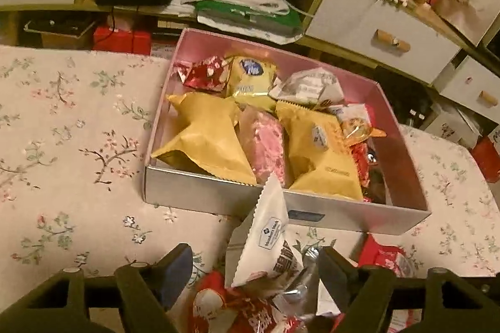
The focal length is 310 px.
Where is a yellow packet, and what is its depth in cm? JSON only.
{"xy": [321, 162], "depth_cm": 24.7}
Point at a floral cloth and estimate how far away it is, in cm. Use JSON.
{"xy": [38, 138], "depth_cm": 21.6}
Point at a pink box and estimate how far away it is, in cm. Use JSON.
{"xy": [168, 186], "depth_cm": 20.9}
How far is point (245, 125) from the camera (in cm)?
25.9
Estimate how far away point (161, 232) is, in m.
0.216
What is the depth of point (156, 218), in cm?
22.0
